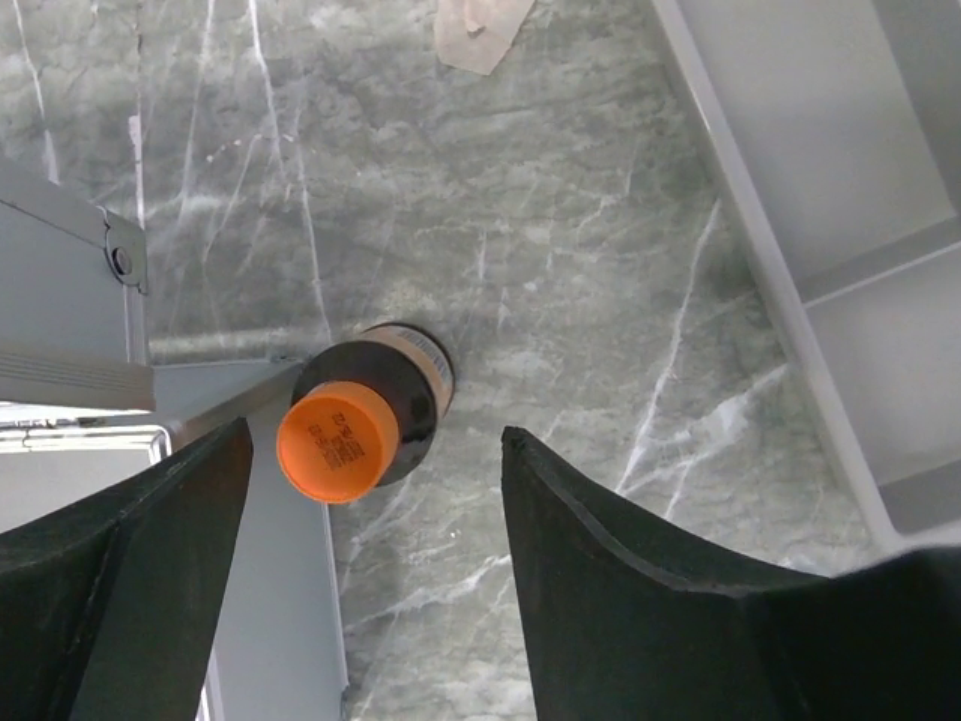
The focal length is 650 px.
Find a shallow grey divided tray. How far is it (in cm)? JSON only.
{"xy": [850, 96], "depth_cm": 21.5}
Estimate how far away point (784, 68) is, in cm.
21.7
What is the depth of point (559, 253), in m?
0.24
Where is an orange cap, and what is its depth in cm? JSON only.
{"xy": [338, 428], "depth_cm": 16.1}
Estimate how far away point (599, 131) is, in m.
0.23
